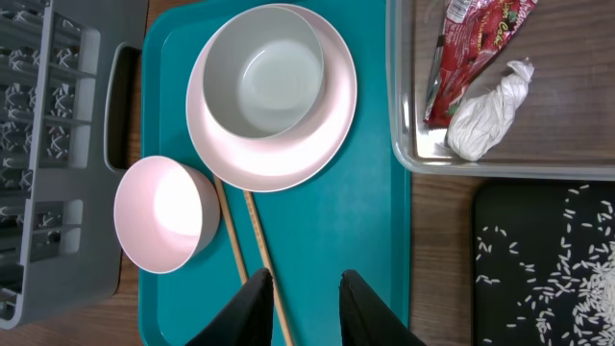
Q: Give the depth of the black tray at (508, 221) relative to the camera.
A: 25cm.
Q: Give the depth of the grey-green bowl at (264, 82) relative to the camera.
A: 32cm.
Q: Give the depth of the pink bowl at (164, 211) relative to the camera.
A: 37cm.
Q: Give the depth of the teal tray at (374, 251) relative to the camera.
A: 29cm.
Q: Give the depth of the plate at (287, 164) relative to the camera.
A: 31cm.
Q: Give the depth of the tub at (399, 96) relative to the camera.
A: 19cm.
